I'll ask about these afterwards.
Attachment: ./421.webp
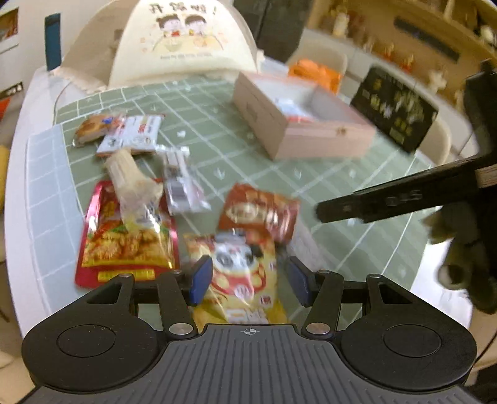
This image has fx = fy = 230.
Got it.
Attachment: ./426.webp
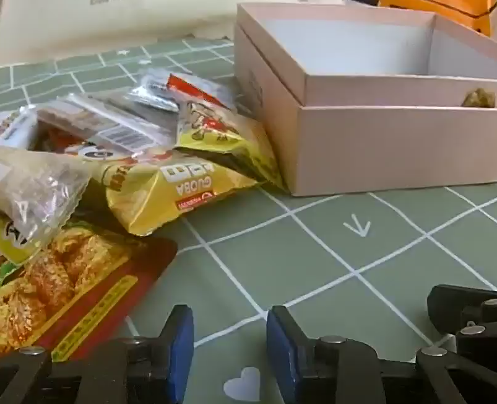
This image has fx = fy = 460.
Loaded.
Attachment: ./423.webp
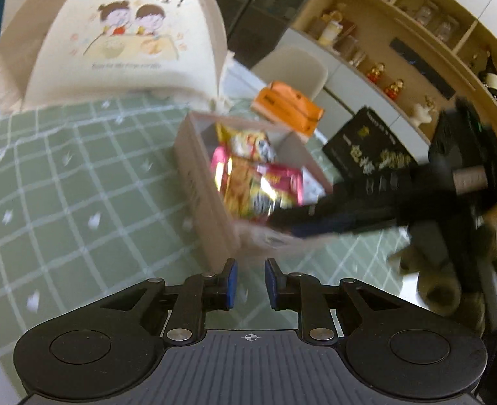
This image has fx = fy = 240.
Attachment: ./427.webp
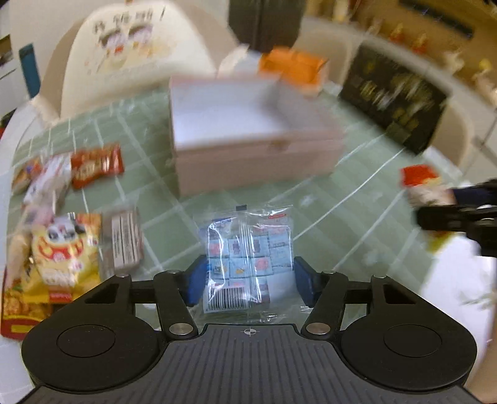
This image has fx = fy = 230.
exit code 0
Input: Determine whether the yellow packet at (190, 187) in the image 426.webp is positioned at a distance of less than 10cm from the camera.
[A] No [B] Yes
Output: A
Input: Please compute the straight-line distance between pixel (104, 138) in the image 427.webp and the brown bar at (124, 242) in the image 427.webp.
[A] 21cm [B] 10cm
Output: A
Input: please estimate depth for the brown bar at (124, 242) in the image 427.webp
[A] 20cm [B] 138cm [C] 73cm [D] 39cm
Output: A
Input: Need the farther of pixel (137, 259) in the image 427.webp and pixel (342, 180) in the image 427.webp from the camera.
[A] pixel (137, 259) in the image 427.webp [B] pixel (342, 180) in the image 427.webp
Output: B
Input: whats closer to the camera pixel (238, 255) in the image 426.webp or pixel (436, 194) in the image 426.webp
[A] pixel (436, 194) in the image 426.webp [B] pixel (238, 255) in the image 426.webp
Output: B
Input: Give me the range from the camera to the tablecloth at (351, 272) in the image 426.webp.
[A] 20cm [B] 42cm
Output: A
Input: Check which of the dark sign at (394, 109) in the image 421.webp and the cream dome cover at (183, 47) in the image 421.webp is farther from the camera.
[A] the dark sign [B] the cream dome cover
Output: A
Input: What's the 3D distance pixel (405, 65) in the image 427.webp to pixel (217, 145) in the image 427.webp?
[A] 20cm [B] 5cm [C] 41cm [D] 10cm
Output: C
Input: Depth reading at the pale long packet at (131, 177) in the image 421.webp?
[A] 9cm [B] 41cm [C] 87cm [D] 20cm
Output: D
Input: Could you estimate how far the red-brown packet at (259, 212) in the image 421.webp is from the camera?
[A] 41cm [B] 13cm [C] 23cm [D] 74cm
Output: C
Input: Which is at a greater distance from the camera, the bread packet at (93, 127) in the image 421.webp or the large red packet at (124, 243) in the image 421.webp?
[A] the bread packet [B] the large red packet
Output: A
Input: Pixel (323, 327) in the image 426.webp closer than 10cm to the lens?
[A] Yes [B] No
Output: B
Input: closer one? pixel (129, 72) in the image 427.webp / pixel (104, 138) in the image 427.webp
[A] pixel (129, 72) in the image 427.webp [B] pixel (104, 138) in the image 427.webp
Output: B
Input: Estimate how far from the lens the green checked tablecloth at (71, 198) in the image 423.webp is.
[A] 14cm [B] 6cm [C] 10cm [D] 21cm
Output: D
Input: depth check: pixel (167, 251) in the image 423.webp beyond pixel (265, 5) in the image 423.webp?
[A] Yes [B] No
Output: B
